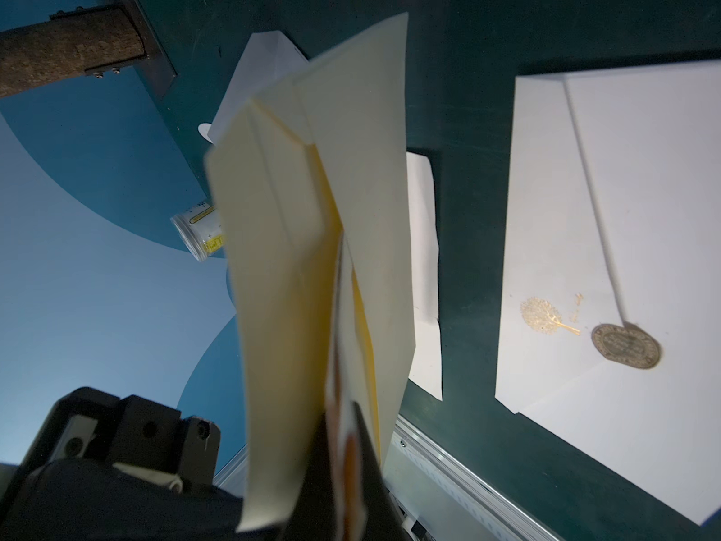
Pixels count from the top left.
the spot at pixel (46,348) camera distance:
0.517 metres
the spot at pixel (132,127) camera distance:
0.518 metres
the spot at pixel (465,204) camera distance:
0.174 metres
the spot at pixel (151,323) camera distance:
0.618 metres
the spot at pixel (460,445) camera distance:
0.364 metres
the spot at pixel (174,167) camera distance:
0.576 metres
